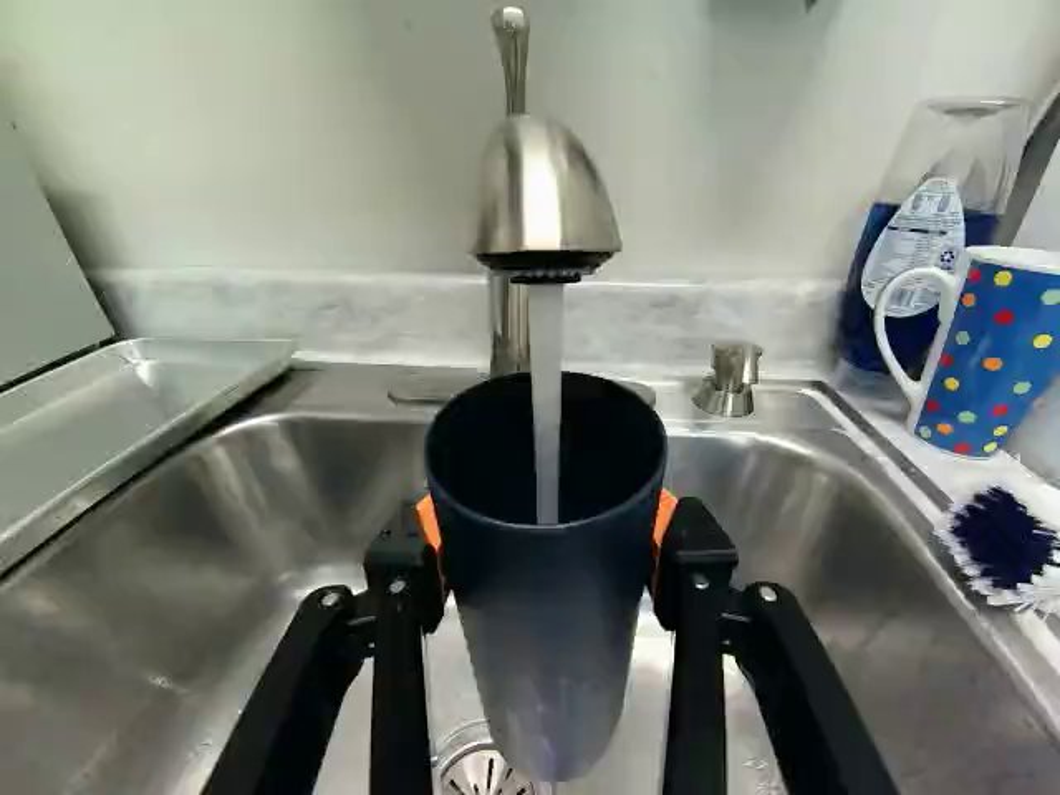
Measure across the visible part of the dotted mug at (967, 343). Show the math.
True size ~ 15.4 cm
Opposite edges: (967, 249), (967, 456)
Size in pixels = 456 - 249 = 207 px
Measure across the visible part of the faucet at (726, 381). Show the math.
True size ~ 6.5 cm
Opposite edges: (721, 414), (733, 342)
Size in pixels = sqrt((733 - 721)**2 + (414 - 342)**2) = 73 px
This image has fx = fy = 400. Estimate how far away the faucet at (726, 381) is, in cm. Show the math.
Depth = focal length * true size / size in pixels = 400 * 6.5 / 73 = 35.6 cm
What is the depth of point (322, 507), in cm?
40.8
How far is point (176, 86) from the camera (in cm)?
37.3
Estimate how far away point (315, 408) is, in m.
0.379
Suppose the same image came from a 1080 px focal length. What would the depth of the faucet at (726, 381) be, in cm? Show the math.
Depth = focal length * true size / size in pixels = 1080 * 6.5 / 73 = 96.2 cm
